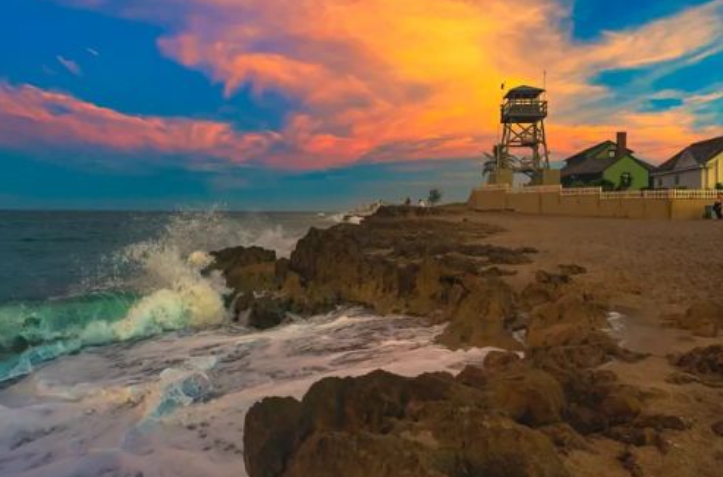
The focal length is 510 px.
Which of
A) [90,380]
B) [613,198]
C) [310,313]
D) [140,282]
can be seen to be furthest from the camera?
[613,198]

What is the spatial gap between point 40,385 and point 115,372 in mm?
1056

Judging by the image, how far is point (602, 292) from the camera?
9.47 metres

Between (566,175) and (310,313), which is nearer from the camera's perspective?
(310,313)

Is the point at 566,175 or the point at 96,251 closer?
the point at 96,251

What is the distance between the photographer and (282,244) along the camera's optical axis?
3243 centimetres

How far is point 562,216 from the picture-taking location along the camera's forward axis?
32.8 m

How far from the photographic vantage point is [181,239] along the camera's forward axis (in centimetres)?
3480

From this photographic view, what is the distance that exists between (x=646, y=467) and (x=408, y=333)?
19.4ft

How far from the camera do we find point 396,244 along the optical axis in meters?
22.3

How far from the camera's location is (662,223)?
23.0 meters

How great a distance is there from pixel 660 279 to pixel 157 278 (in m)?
16.4

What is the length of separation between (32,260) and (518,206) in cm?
3249

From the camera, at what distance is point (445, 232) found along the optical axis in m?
26.1

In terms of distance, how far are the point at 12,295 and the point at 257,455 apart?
16.6 metres

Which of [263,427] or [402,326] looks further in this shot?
[402,326]

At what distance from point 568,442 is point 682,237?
1693 cm

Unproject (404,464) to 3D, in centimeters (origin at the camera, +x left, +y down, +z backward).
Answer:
(-23, 122, -279)

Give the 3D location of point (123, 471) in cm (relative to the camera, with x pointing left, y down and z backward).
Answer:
(226, 221, -495)

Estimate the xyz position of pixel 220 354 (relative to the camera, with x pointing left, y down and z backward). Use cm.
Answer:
(249, 205, -913)

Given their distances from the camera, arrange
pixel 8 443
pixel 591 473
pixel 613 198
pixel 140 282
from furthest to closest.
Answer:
pixel 613 198, pixel 140 282, pixel 8 443, pixel 591 473

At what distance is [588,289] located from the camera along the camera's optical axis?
31.7ft

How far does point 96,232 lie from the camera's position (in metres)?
53.2
